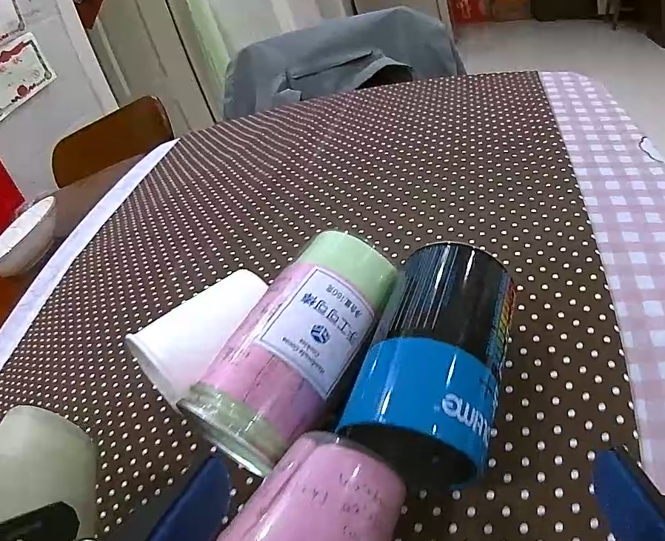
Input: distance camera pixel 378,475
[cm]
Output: 16.8
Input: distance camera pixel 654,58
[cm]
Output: 241.4
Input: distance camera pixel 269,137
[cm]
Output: 62.1
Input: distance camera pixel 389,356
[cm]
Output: 18.9
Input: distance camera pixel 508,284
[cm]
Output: 22.2
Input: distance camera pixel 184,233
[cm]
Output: 48.5
